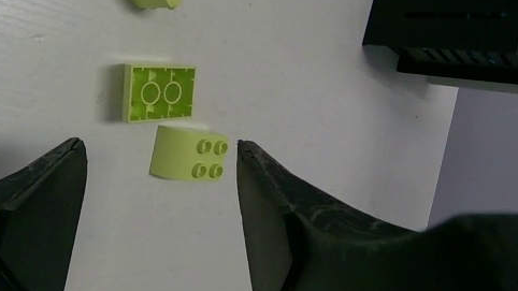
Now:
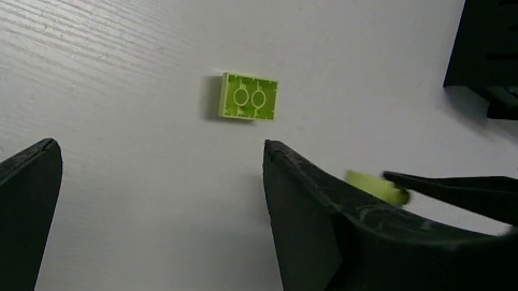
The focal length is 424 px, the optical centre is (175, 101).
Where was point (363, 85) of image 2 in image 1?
[287, 53]
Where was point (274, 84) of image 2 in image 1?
[191, 71]
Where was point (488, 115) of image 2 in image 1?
[397, 69]
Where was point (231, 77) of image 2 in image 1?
[137, 70]
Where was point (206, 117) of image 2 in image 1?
[107, 119]
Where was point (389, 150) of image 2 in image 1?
[311, 120]
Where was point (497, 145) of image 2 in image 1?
[403, 97]
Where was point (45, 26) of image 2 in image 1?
out of view
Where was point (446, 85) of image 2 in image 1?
[365, 43]
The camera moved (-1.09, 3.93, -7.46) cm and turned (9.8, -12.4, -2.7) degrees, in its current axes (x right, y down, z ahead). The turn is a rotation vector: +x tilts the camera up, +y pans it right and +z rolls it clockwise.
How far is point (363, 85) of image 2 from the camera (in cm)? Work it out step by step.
In image 1: (287, 53)
Lens distortion: small
Without the rotation = (287, 53) rotated by (-9.8, 12.4, 2.7) degrees = (393, 133)
Parallax in y = 133 - 85 = 48 px
Pixels from centre = 133 - 101 = 32 px
Depth = (focal length * move down - pixels from centre * move ahead) / parallax = (424 * 3.93 - 32 * (-7.46)) / 48 = (1666.32 - (-238.72)) / 48 = 1905.04 / 48 = 39.7 cm
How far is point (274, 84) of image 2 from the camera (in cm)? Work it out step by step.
In image 1: (191, 71)
Lens distortion: small
Without the rotation = (191, 71) rotated by (-9.8, 12.4, 2.7) degrees = (285, 147)
Parallax in y = 147 - 84 = 63 px
Pixels from centre = 147 - 101 = 46 px
Depth = (focal length * move down - pixels from centre * move ahead) / parallax = (424 * 3.93 - 46 * (-7.46)) / 63 = (1666.32 - (-343.16)) / 63 = 2009.48 / 63 = 31.9 cm
